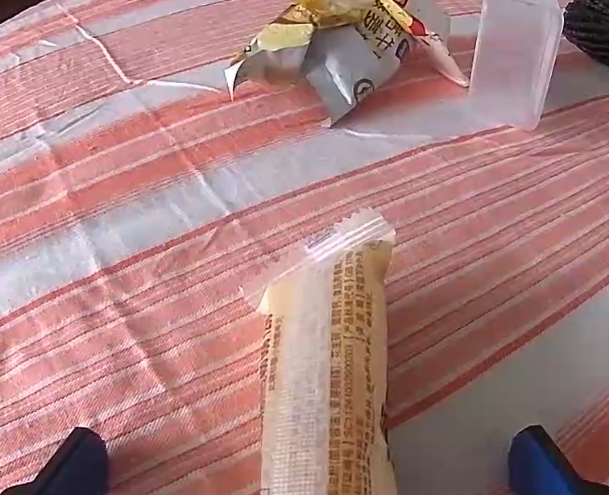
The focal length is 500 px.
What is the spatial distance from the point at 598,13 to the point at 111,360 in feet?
1.020

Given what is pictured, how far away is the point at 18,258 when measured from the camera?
0.489 feet

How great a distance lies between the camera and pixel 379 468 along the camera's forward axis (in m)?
0.082

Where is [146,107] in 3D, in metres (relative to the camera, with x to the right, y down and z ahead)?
(-0.070, -0.064, 0.207)

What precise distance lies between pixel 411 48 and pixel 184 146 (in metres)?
0.110

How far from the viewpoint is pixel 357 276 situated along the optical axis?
10.7cm

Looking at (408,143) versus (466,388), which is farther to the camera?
(408,143)

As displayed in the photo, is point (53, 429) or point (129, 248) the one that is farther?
point (129, 248)

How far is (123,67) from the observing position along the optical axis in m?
0.236

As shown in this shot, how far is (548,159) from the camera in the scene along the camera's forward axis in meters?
0.188

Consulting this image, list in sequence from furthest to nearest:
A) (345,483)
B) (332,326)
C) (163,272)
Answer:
(163,272) > (332,326) > (345,483)

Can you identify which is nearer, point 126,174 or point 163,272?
point 163,272

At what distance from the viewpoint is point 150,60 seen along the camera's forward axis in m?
0.240

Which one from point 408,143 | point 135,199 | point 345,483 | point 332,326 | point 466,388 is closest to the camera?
point 345,483

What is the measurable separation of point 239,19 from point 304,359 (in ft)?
0.793

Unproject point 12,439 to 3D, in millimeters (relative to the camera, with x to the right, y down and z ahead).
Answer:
(-78, 49, 107)

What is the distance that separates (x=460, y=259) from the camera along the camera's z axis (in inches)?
5.87

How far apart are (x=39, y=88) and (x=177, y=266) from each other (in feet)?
0.527

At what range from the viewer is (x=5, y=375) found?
0.121 m

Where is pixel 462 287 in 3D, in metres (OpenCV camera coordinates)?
(0.047, 0.011, 0.141)

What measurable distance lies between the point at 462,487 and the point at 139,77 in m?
0.223

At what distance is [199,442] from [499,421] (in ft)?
0.247

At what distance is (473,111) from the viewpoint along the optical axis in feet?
0.682
